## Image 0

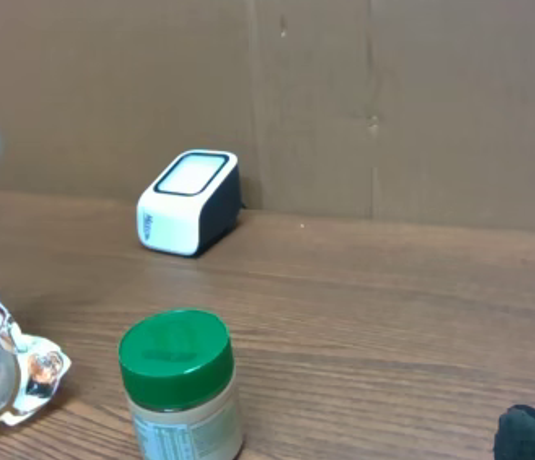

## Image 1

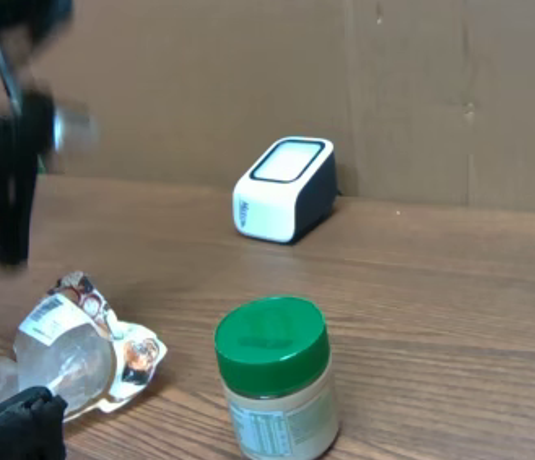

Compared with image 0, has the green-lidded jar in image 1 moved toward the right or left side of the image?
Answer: Right.
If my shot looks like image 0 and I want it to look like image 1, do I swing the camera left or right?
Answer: Left.
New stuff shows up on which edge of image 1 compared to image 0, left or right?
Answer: Left.
